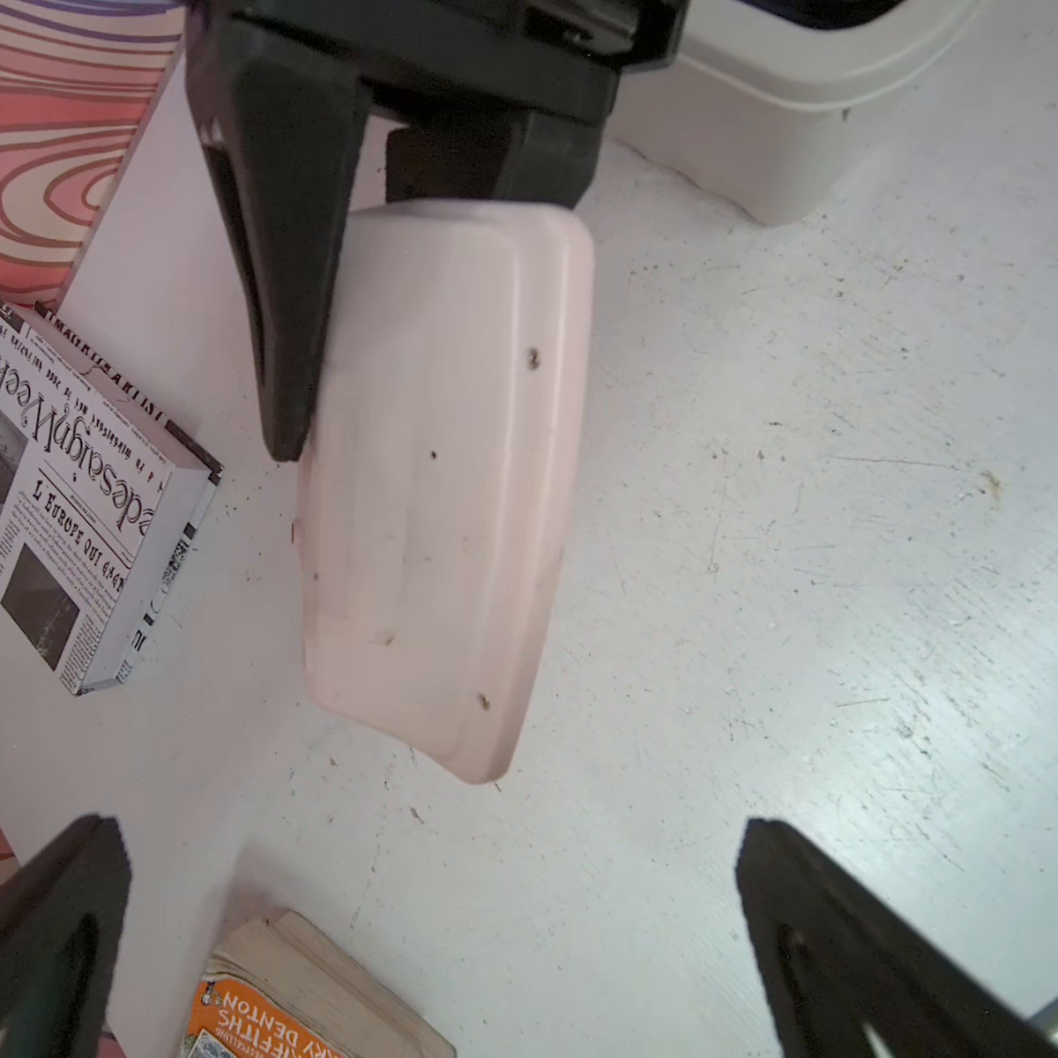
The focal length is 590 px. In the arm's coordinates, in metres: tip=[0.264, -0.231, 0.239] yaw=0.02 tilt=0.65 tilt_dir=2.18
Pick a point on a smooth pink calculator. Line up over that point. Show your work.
Smooth pink calculator: pixel (434, 494)
Spot straight below the gripper: (633, 648)
Gap right in the image ≈ -0.013 m
Gap up in the image ≈ 0.057 m
Image right, in the arm's axes = (cos(yaw), sin(yaw)) = (cos(0.02), sin(0.02)) = (1.000, 0.020)
Image up, in the arm's axes = (-sin(yaw), cos(yaw)) = (-0.020, 1.000)
Move = gap right × image right + gap up × image up = -0.013 × (1.000, 0.020) + 0.057 × (-0.020, 1.000) = (-0.014, 0.057) m
New position = tip + move = (0.264, -0.231) + (-0.014, 0.057) = (0.250, -0.174) m
Distance to move = √((-0.014)² + 0.057²) = 0.059 m
Lined up before the move (within 0.02 m)? 0.059 ≥ 0.02, so no
